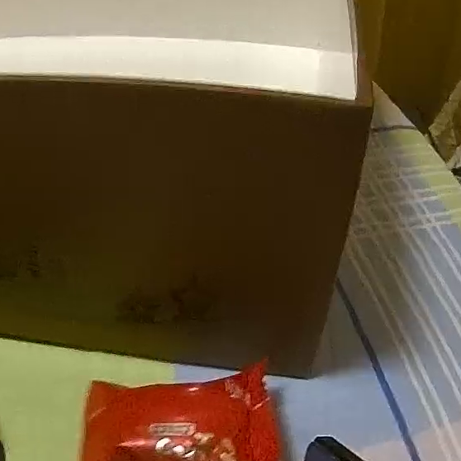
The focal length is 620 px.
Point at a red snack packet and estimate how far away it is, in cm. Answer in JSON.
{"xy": [207, 437], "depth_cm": 17.9}
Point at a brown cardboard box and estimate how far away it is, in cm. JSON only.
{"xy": [79, 113], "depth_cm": 14.9}
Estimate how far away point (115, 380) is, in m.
0.23
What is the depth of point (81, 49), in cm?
38.3
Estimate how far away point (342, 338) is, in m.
0.23
